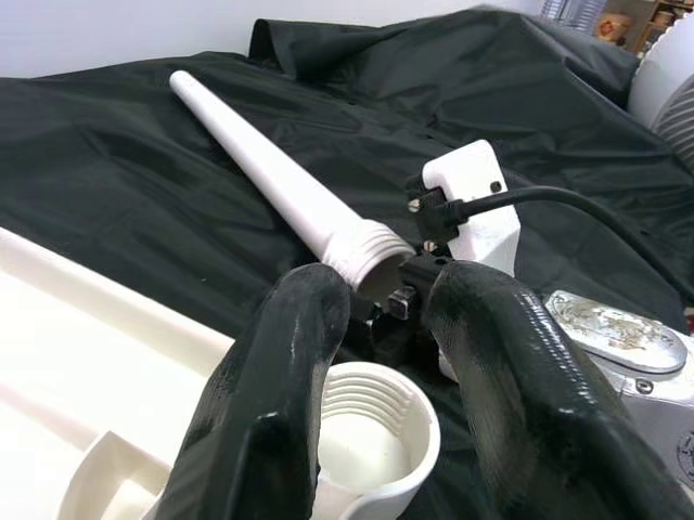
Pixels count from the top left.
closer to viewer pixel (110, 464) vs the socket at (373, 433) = pixel (110, 464)
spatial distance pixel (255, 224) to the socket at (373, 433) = 17.1 cm
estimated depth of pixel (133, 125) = 36.6 cm
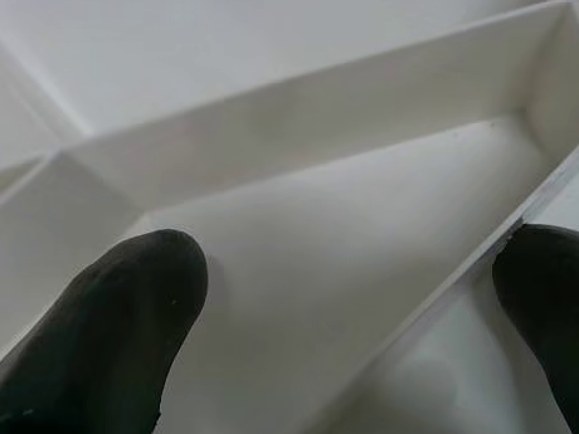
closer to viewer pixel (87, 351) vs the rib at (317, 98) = pixel (87, 351)
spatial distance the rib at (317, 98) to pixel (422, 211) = 3.4 cm
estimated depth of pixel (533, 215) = 9.8 cm
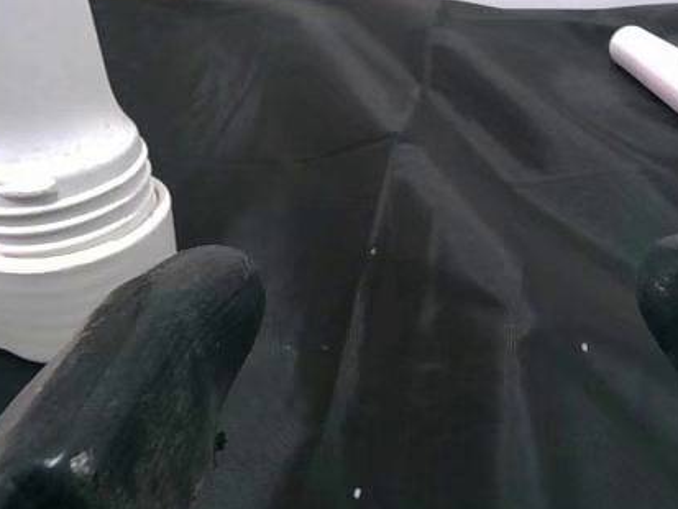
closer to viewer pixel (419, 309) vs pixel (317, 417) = pixel (317, 417)
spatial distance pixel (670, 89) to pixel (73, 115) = 25.7 cm
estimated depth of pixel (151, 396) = 6.8 cm
